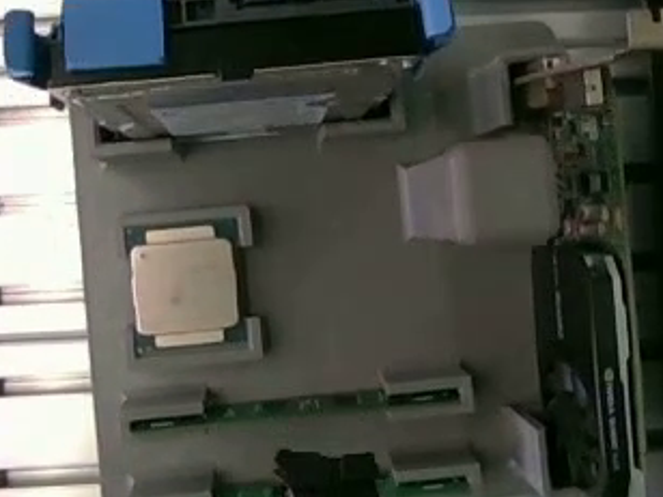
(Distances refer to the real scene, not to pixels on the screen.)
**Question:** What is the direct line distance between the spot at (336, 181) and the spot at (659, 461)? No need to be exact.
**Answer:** about 19 cm

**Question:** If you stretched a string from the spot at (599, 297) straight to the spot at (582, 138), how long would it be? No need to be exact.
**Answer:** about 6 cm

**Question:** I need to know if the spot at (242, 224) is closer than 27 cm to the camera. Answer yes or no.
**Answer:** no

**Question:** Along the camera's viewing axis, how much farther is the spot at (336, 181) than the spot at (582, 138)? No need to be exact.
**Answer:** about 5 cm

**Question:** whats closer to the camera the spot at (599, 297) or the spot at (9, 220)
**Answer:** the spot at (599, 297)

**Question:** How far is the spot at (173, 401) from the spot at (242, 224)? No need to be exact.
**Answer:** about 8 cm

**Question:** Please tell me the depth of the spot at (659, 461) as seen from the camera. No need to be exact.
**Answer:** about 39 cm

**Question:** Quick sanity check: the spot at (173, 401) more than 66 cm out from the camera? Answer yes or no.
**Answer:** no

